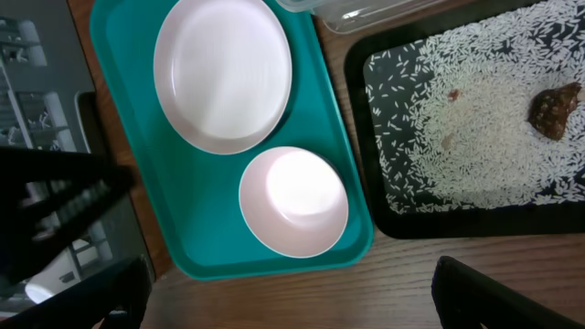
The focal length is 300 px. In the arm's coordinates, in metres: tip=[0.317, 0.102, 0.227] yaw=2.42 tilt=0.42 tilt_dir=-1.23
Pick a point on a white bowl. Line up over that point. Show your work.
White bowl: pixel (293, 196)
Spot straight below the gripper: (373, 150)
Offset right in the image ≈ -0.088 m
Offset up in the image ≈ -0.063 m
Image right, in the arm's axes = (cos(yaw), sin(yaw)) = (cos(2.42), sin(2.42)) = (-0.751, 0.661)
Image up, in the arm's axes = (-sin(yaw), cos(yaw)) = (-0.661, -0.751)
Move = offset right × image right + offset up × image up = -0.088 × (-0.751, 0.661) + (-0.063) × (-0.661, -0.751) = (0.108, -0.011) m
Target = tip + move = (0.317, 0.102) + (0.108, -0.011) = (0.425, 0.091) m
Length of the move = √(0.108² + (-0.011)²) = 0.109 m
Lined up to begin with (within 0.02 m)? 0.109 ≥ 0.02, so no
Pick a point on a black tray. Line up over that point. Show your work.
Black tray: pixel (551, 218)
Spot straight below the gripper: (373, 150)
Offset right in the image ≈ 0.154 m
Offset up in the image ≈ -0.048 m
Image right, in the arm's axes = (cos(yaw), sin(yaw)) = (cos(2.42), sin(2.42)) = (-0.751, 0.661)
Image up, in the arm's axes = (-sin(yaw), cos(yaw)) = (-0.661, -0.751)
Move = offset right × image right + offset up × image up = 0.154 × (-0.751, 0.661) + (-0.048) × (-0.661, -0.751) = (-0.084, 0.138) m
Target = tip + move = (0.317, 0.102) + (-0.084, 0.138) = (0.233, 0.240) m
Length of the move = √((-0.084)² + 0.138²) = 0.162 m
Lined up to begin with (within 0.02 m)? 0.162 ≥ 0.02, so no
